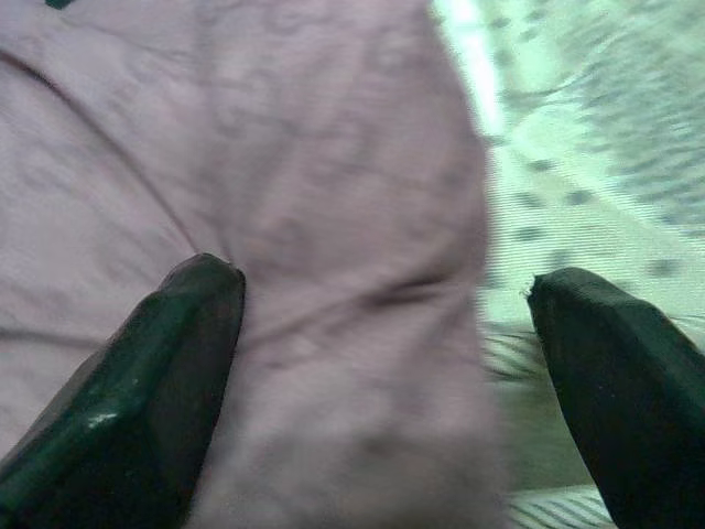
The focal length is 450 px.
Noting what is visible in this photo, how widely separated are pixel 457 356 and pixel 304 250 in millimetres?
41

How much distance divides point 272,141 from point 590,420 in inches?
3.50

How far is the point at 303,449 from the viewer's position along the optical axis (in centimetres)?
8.0

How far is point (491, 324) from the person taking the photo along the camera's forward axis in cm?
10.4

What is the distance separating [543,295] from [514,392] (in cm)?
2.3

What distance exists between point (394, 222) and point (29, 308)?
81mm

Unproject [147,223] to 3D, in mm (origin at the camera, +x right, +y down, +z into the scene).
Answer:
(-48, -8, 104)

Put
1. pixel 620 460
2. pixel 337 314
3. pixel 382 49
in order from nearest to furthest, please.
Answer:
pixel 620 460 < pixel 337 314 < pixel 382 49

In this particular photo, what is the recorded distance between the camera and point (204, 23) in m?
0.13

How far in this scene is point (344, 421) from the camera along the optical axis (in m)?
0.08

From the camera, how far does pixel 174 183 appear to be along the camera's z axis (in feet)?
0.34

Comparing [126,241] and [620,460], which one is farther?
[126,241]

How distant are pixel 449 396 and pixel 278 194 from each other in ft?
0.19

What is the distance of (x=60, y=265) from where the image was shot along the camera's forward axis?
0.10 meters

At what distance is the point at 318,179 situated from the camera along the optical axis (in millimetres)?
106

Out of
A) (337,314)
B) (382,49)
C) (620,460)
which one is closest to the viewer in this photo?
(620,460)

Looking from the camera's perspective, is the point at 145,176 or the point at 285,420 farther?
the point at 145,176

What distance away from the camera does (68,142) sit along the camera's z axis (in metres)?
0.11

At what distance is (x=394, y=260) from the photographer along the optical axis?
0.10m

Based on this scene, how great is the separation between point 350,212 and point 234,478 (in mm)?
59

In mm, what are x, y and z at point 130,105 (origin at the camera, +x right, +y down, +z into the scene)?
(-55, -38, 110)

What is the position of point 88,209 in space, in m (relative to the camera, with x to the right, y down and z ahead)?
(-0.061, -0.012, 0.104)

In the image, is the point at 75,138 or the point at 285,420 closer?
the point at 285,420
